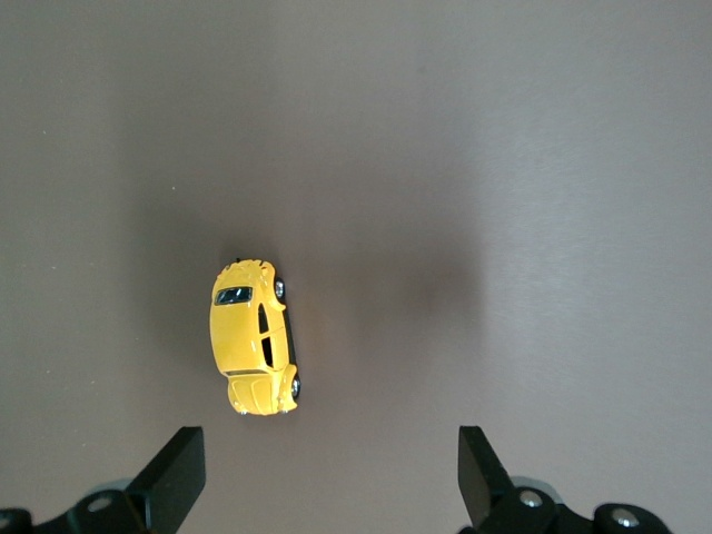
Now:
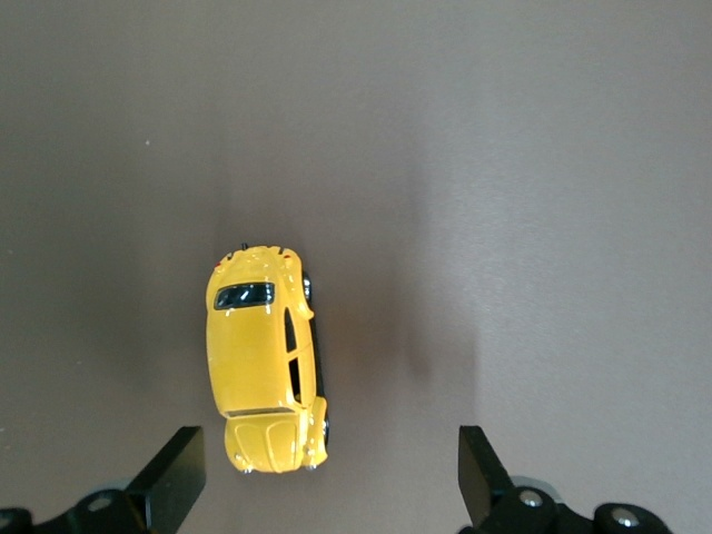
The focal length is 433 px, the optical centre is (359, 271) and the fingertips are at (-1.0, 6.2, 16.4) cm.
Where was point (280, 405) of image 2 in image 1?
[257, 368]
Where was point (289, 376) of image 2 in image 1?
[262, 349]
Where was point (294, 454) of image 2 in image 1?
[271, 402]
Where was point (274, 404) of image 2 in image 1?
[253, 367]
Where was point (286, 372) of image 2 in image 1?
[260, 347]
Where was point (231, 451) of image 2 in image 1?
[232, 399]
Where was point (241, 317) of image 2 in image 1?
[231, 310]
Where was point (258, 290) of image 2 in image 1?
[243, 292]
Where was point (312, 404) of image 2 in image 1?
[283, 368]
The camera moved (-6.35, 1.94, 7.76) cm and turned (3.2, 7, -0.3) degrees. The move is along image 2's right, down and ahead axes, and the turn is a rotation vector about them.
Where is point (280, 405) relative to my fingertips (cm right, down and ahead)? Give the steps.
In image 1: (257, 368)
Lens distortion: small
Without the rotation = (257, 368) rotated by (-3.2, -7, 0.3) degrees = (197, 397)
Shift in x = 197 - 280 = -83 px
Pixels from centre = 197 - 359 = -162 px
Depth = (focal length * move right - pixels from centre * move ahead) / shift = (433 * (-6.35) - (-162) * 7.76) / (-83) = (-2749.55 - (-1257.12)) / (-83) = -1492.43 / (-83) = 18.0 cm
Right of the camera = (x - centre x) * depth / focal length = (280 - 359) * 18.0 / 433 = -3.3 cm
Down from the camera = (y - centre y) * depth / focal length = (405 - 271) * 18.0 / 433 = 5.6 cm
Offset = (right, down, depth) - fingertips = (-3.3, 5.6, 18.0) - (-1.0, 6.2, 16.4) = (-2.3, -0.6, 1.6) cm
Between the fingers? no
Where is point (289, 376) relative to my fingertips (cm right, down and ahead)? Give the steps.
In image 1: (262, 349)
Lens distortion: small
Without the rotation = (262, 349) rotated by (-3.2, -7, 0.3) degrees = (203, 377)
Shift in x = 203 - 289 = -86 px
Pixels from centre = 203 - 359 = -156 px
Depth = (focal length * move right - pixels from centre * move ahead) / shift = (433 * (-6.35) - (-156) * 7.76) / (-86) = (-2749.55 - (-1210.56)) / (-86) = -1538.99 / (-86) = 17.9 cm
Right of the camera = (x - centre x) * depth / focal length = (289 - 359) * 17.9 / 433 = -2.9 cm
Down from the camera = (y - centre y) * depth / focal length = (376 - 271) * 17.9 / 433 = 4.3 cm
Offset = (right, down, depth) - fingertips = (-2.9, 4.3, 17.9) - (-1.0, 6.2, 16.4) = (-1.9, -1.9, 1.5) cm
Between the fingers? no
